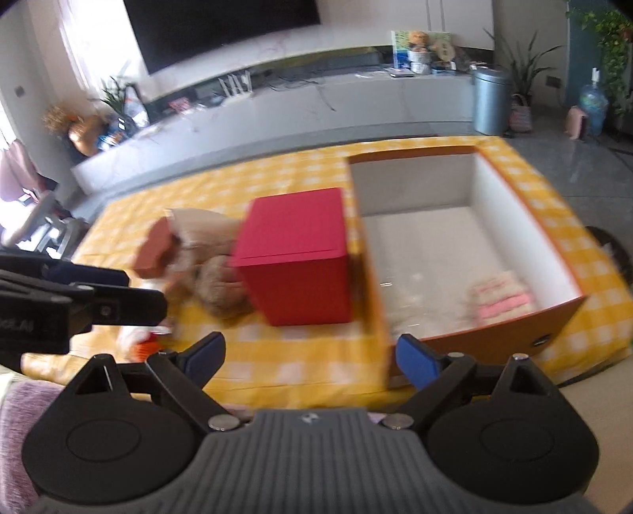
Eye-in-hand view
The camera sees the point at <180, 218> at a depth of seventeen inches.
How much farther the point at <520, 162> is than the point at <307, 303> from the camera: eight inches.
From the camera's viewpoint, the closer of the point at <273, 152> and the point at <297, 357> is the point at <297, 357>.
